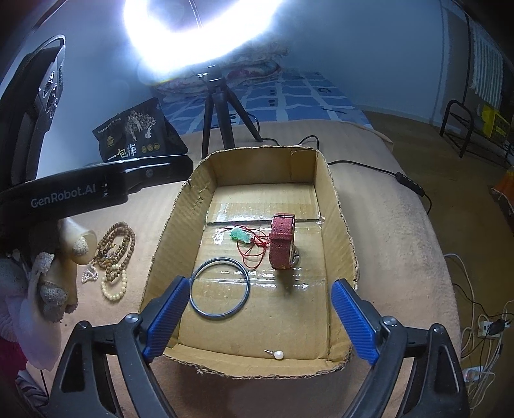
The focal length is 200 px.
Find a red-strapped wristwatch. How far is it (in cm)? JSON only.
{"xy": [282, 222], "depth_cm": 18.1}
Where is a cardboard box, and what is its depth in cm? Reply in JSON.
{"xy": [241, 186], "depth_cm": 30.6}
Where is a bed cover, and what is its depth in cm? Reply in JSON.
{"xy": [297, 96], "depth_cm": 64.7}
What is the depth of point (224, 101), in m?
0.28
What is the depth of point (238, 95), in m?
0.74
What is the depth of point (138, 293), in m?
0.22
